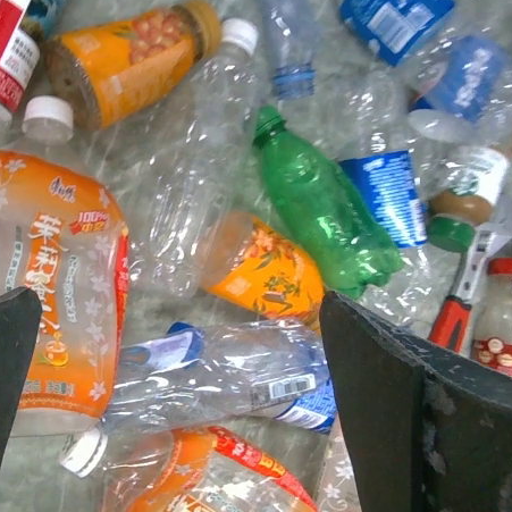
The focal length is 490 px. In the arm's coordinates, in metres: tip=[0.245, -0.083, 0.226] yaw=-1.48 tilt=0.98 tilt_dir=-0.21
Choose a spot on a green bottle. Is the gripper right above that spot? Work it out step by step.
Green bottle: at (327, 217)
Where the gripper would land: (84, 279)
Gap right in the picture ~ 0.178 m
Gap up in the picture ~ 0.044 m
Picture right, in the arm's axes = (cos(yaw), sin(yaw)) = (cos(-1.48), sin(-1.48)) = (0.091, -0.996)
Picture up, in the arm's axes = (-sin(yaw), cos(yaw)) = (0.996, 0.091)
Move = gap right * picture right + gap up * picture up = 0.178 * (0.091, -0.996) + 0.044 * (0.996, 0.091) = (0.060, -0.173) m
Target = tip + move = (0.245, -0.083) + (0.060, -0.173) = (0.305, -0.256) m
Length of the move = sqrt(0.060**2 + (-0.173)**2) = 0.183 m
Lined up (within 0.02 m)? 0.183 >= 0.02, so no
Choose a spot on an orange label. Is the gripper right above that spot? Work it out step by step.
Orange label: at (274, 284)
Where the gripper would land: (84, 279)
Gap right in the picture ~ 0.129 m
Gap up in the picture ~ -0.004 m
Picture right, in the arm's axes = (cos(yaw), sin(yaw)) = (cos(-1.48), sin(-1.48)) = (0.091, -0.996)
Picture up, in the arm's axes = (-sin(yaw), cos(yaw)) = (0.996, 0.091)
Move = gap right * picture right + gap up * picture up = 0.129 * (0.091, -0.996) + (-0.004) * (0.996, 0.091) = (0.008, -0.129) m
Target = tip + move = (0.245, -0.083) + (0.008, -0.129) = (0.253, -0.212) m
Length of the move = sqrt(0.008**2 + (-0.129)**2) = 0.129 m
Lined up (within 0.02 m)? 0.129 >= 0.02, so no
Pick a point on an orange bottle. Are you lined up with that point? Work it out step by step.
Orange bottle: at (119, 63)
Where the gripper would land: (84, 279)
Gap right in the picture ~ 0.018 m
Gap up in the picture ~ 0.130 m
Picture right, in the arm's axes = (cos(yaw), sin(yaw)) = (cos(-1.48), sin(-1.48)) = (0.091, -0.996)
Picture up, in the arm's axes = (-sin(yaw), cos(yaw)) = (0.996, 0.091)
Move = gap right * picture right + gap up * picture up = 0.018 * (0.091, -0.996) + 0.130 * (0.996, 0.091) = (0.131, -0.006) m
Target = tip + move = (0.245, -0.083) + (0.131, -0.006) = (0.376, -0.089) m
Length of the move = sqrt(0.131**2 + (-0.006)**2) = 0.131 m
Lined up (within 0.02 m)? 0.131 >= 0.02, so no
